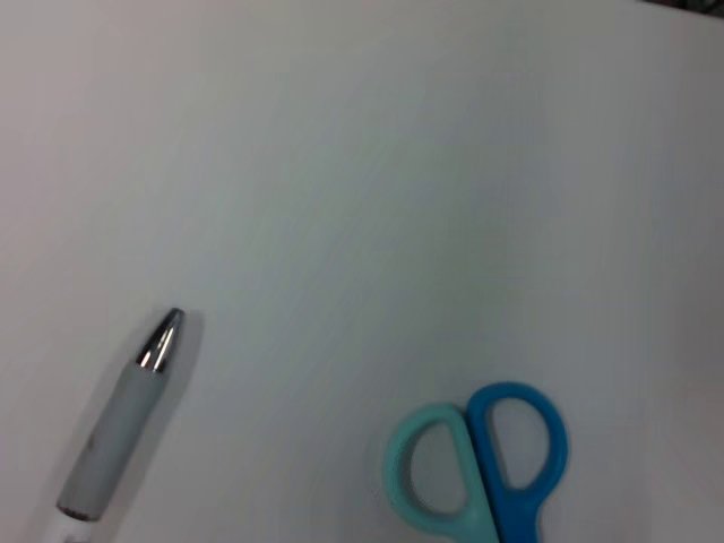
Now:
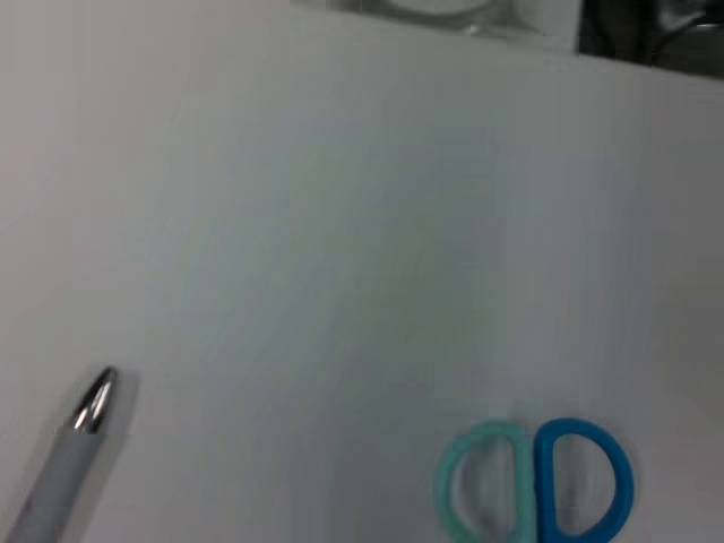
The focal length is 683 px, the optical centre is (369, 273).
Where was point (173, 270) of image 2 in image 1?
[240, 214]
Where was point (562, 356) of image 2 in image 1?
[638, 322]
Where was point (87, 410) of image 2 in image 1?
[152, 352]
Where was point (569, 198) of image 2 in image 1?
[655, 155]
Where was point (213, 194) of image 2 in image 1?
[283, 135]
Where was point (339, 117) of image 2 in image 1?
[417, 58]
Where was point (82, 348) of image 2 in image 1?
[146, 289]
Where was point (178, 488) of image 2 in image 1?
[239, 435]
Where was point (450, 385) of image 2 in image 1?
[519, 345]
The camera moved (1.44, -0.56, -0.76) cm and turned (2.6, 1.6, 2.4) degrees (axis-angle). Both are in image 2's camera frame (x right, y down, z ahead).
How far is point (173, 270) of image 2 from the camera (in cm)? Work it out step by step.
In image 1: (240, 214)
Lens distortion: small
Without the rotation = (240, 214) rotated by (-2.6, -1.6, -2.4) degrees = (219, 251)
Shift in x = 219 - 173 = 46 px
Pixels from centre = 219 - 369 = -150 px
Depth = (focal length * move right - pixels from centre * move ahead) / shift = (683 * 1.44 - (-150) * (-0.76)) / 46 = (983.52 - 114) / 46 = 869.52 / 46 = 18.9 cm
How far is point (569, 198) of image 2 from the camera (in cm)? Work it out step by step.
In image 1: (655, 155)
Lens distortion: small
Without the rotation = (655, 155) rotated by (-2.6, -1.6, -2.4) degrees = (626, 177)
Shift in x = 626 - 569 = 57 px
Pixels from centre = 626 - 369 = 257 px
Depth = (focal length * move right - pixels from centre * move ahead) / shift = (683 * 1.44 - 257 * (-0.76)) / 57 = (983.52 - (-195.32)) / 57 = 1178.84 / 57 = 20.7 cm
